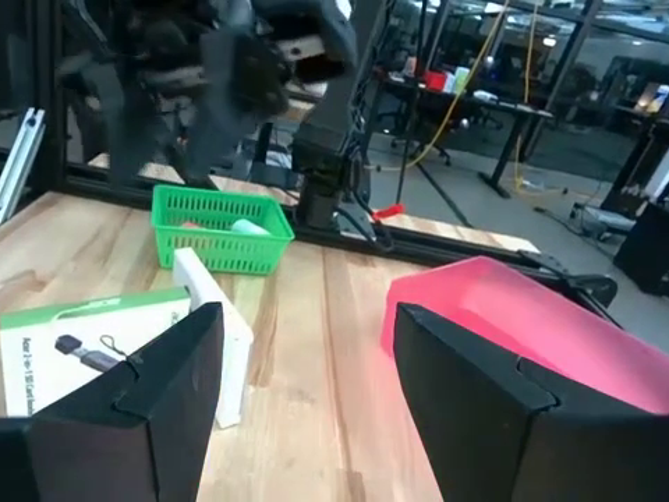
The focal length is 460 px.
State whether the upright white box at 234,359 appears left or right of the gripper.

Left

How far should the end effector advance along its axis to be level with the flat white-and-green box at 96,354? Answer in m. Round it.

~0.15 m

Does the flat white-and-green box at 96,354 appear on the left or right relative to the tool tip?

Left

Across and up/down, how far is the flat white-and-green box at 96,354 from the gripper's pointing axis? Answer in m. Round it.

Left by 0.13 m, then down by 0.11 m

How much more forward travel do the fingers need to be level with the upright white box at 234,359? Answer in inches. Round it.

~6 in

